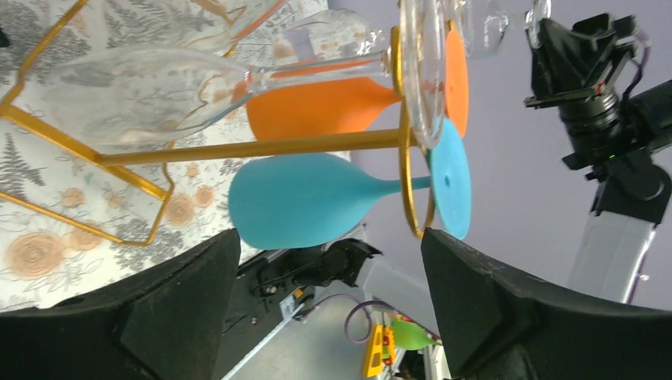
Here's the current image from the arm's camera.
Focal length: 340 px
Relative to the gripper, is the floral cloth at [59, 261] on the left? (yes/no)
Yes.
How far must you still advance to be level with the floral cloth at [59, 261], in inches? No need to be exact. Number only.
3
